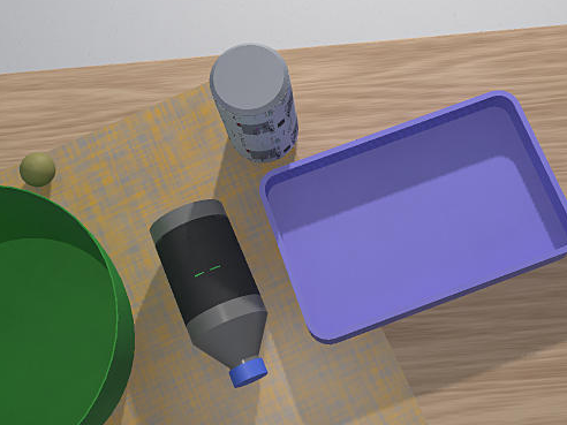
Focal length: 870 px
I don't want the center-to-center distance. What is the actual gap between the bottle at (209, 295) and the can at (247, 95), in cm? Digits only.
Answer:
5
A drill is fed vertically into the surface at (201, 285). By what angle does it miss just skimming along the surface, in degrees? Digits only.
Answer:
78
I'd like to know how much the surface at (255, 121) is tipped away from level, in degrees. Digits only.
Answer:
90
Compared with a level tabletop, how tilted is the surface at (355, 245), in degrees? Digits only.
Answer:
0
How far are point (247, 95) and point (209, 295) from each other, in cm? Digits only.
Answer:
17
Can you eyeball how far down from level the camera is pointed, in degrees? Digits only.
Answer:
73
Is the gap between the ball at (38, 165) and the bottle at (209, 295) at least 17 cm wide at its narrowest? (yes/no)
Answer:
no
